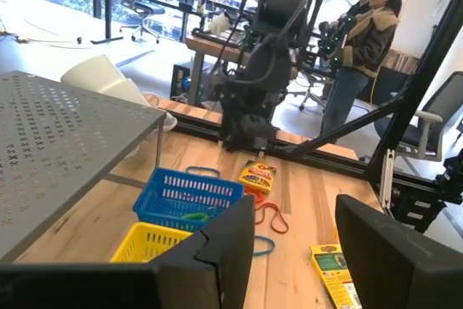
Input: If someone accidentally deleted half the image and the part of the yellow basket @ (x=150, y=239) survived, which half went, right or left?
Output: right
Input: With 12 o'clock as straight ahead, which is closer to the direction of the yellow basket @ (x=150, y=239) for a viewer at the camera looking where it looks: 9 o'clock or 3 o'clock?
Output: 9 o'clock
